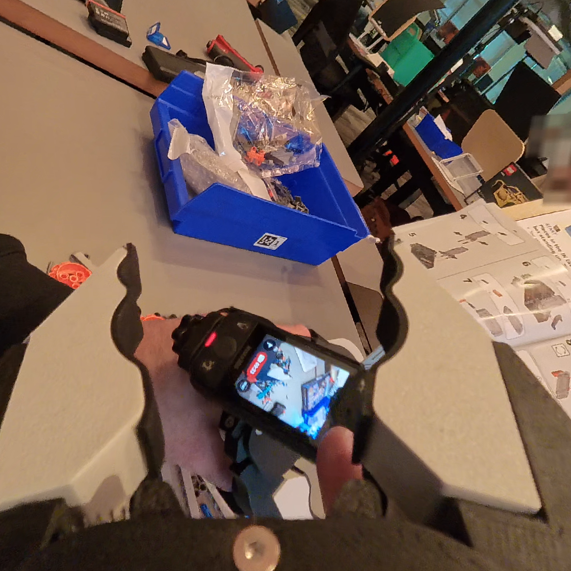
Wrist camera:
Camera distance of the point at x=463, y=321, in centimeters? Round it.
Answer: Close to 10 centimeters.
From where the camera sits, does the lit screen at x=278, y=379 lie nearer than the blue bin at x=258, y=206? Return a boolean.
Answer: True
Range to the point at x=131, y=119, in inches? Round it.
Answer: I'd estimate 22 inches.
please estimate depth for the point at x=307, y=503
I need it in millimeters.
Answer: Estimated at 354 millimeters.
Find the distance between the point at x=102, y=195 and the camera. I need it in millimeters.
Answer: 436 millimeters, roughly.
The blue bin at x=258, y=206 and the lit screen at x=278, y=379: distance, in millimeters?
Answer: They're about 323 millimeters apart.
